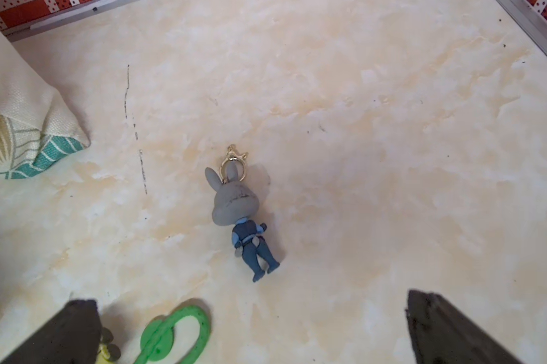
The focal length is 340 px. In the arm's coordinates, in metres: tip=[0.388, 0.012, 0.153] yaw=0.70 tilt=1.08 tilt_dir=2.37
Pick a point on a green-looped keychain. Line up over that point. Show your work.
Green-looped keychain: pixel (172, 336)
Going straight down, the gripper lands at: (295, 356)
Error right in the image ≈ -0.082 m
Error up in the image ≈ 0.011 m
Image right, in the arm's axes = (cos(yaw), sin(yaw)) = (cos(0.70), sin(0.70)) = (0.765, 0.644)
Image up, in the arm's axes = (-sin(yaw), cos(yaw)) = (-0.644, 0.765)
Move = error right × image right + error up × image up = -0.082 × (0.765, 0.644) + 0.011 × (-0.644, 0.765) = (-0.070, -0.044) m
New position = tip + move = (0.388, 0.012) + (-0.070, -0.044) = (0.318, -0.032) m
Distance to move = √((-0.070)² + (-0.044)²) = 0.083 m
Lined up already (within 0.02 m)? 0.083 ≥ 0.02, so no
